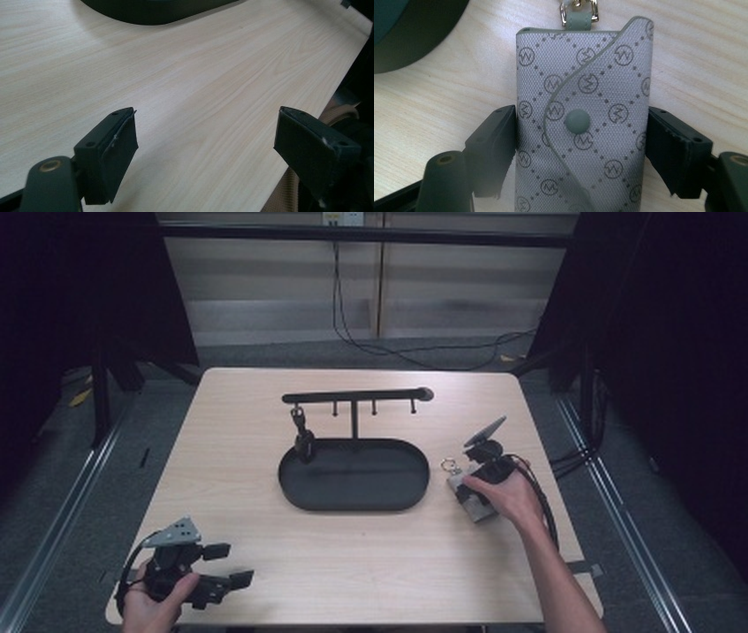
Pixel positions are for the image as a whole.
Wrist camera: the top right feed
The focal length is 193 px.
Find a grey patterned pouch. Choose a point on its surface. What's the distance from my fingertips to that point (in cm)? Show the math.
Where the fingertips would meet: pixel (575, 116), depth ≈ 11.2 cm
Grey patterned pouch: pixel (584, 119), depth ≈ 7.9 cm
Ahead = object depth − fingertip depth = 7.9 − 11.2 = -3.3 cm
Right of the fingertips ≈ 0.1 cm
Down from the fingertips ≈ -0.1 cm
Straight-line distance = √(ahead² + right² + down²) = √((-3.3)² + 0.1² + (-0.1)²) = 3.3 cm
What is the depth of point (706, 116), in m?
0.103
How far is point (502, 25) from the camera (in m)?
0.106
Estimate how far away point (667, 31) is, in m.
0.100
